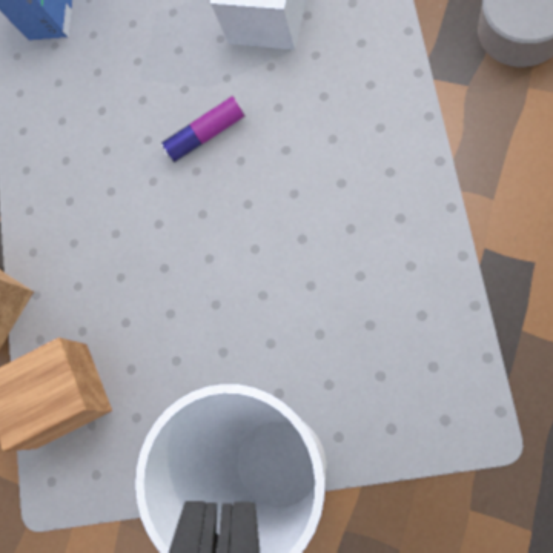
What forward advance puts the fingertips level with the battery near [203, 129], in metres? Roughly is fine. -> approx. 0.27 metres
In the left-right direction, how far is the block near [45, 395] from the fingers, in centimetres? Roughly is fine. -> left by 10 centimetres
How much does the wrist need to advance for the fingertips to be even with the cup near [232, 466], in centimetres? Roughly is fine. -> approx. 18 centimetres
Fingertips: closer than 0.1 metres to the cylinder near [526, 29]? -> no
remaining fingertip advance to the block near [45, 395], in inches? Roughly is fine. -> approx. 7 inches
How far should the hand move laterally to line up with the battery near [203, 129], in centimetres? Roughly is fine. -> left by 3 centimetres
